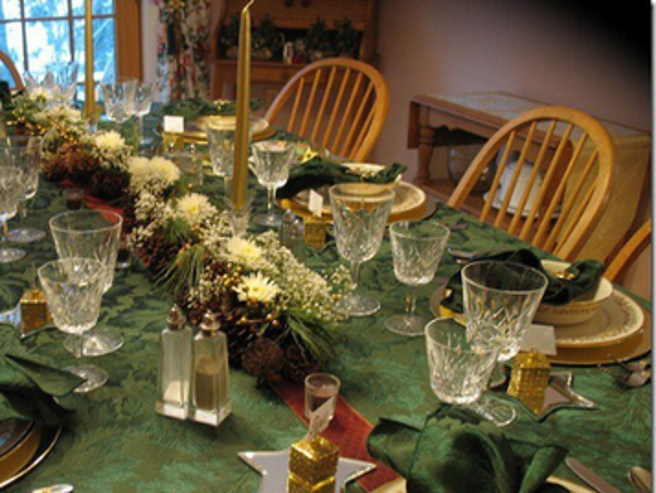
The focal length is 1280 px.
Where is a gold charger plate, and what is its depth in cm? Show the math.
Position in the image: (581, 354)
Endpoints: (432, 313), (649, 350)
Apparent span = √((649 - 432)² + (350 - 313)²) = 220 px
Physical span ≈ 26.6 cm
Depth = focal length · physical span / apparent span = 1280 · 26.6 / 220 = 154.8 cm
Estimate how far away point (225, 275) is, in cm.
156.1
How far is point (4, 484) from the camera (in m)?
1.287
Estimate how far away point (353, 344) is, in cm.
159.5
